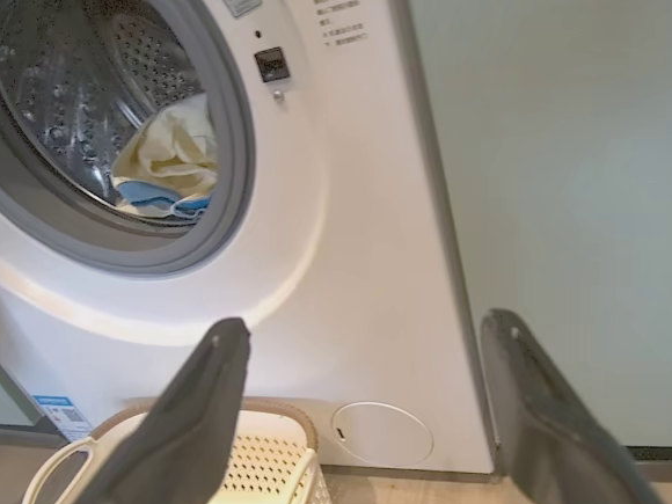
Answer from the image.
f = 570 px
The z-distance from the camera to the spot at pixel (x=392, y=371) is 52.4 centimetres.
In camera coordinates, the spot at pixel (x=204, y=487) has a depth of 7.8 centimetres.
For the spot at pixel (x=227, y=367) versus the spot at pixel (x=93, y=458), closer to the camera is the spot at pixel (x=227, y=367).
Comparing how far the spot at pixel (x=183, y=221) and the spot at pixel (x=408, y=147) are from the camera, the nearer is the spot at pixel (x=408, y=147).
